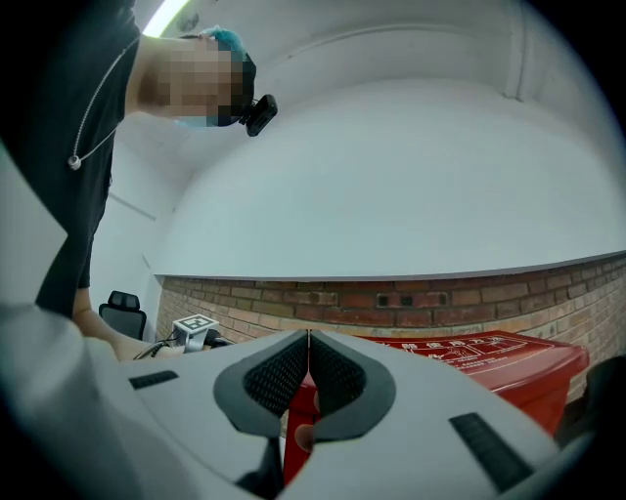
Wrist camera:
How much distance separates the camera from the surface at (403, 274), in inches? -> 12.6
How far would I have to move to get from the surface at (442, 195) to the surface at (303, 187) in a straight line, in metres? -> 0.473
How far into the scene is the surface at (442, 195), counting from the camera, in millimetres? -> 332
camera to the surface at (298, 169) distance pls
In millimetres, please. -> 600
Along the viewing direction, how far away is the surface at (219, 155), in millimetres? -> 1238
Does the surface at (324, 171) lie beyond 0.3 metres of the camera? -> Yes
